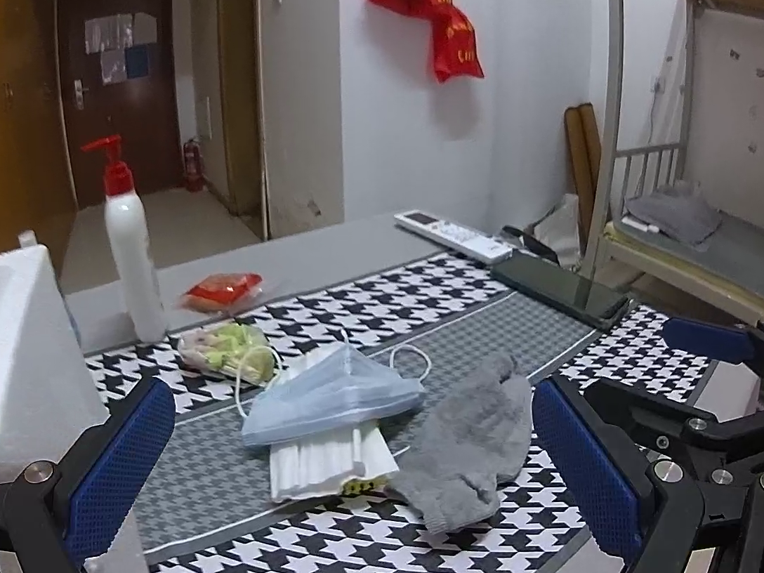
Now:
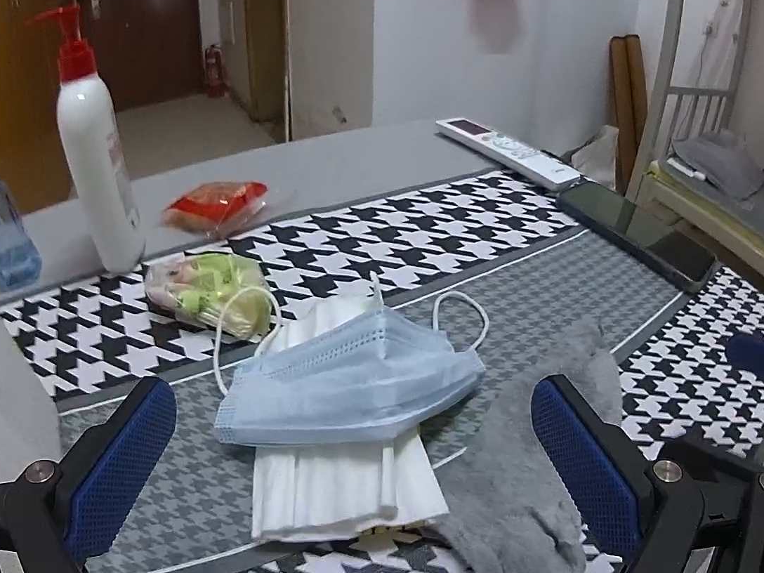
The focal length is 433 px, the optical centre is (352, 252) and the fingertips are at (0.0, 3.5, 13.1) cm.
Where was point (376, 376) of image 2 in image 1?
[345, 385]
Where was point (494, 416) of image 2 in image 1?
[433, 421]
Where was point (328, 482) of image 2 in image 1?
[320, 457]
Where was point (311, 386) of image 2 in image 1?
[303, 399]
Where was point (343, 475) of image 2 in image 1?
[329, 452]
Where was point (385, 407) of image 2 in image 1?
[352, 403]
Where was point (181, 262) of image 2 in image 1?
[204, 332]
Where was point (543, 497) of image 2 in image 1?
[469, 467]
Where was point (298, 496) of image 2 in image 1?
[301, 469]
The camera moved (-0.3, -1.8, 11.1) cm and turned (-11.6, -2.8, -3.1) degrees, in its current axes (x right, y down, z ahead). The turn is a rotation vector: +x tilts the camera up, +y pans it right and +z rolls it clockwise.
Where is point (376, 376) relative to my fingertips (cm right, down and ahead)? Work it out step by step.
Same point in image 1: (345, 385)
Lens distortion: small
Corrected for the turn = (345, 385) rotated by (11.6, 2.8, 3.1) degrees = (362, 294)
Disparity in y = 294 - 376 = -82 px
Pixels from centre = 294 - 252 = 42 px
Depth = (focal length * move down - pixels from centre * move ahead) / disparity = (433 * (-1.8) - 42 * 11.1) / (-82) = (-779.4 - 466.2) / (-82) = -1245.6 / (-82) = 15.2 cm
Right of the camera ≈ 0.9 cm
Down from the camera ≈ 4.5 cm
Offset = (right, down, depth) - fingertips = (0.9, 4.5, 15.2) - (0.0, 3.5, 13.1) = (0.9, 1.0, 2.1) cm
Between the fingers? no
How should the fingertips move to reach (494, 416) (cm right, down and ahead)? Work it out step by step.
Same point in image 1: (433, 421)
Lens distortion: significant, but it mostly cancels in the depth
Corrected for the turn = (433, 421) rotated by (11.6, 2.8, 3.1) degrees = (443, 332)
Disparity in y = 332 - 416 = -84 px
Pixels from centre = 332 - 252 = 80 px
Depth = (focal length * move down - pixels from centre * move ahead) / disparity = (433 * (-1.8) - 80 * 11.1) / (-84) = (-779.4 - 888) / (-84) = -1667.4 / (-84) = 19.9 cm
Right of the camera ≈ 7.1 cm
Down from the camera ≈ 8.2 cm
Offset = (right, down, depth) - fingertips = (7.1, 8.2, 19.9) - (0.0, 3.5, 13.1) = (7.1, 4.7, 6.8) cm
Between the fingers? no
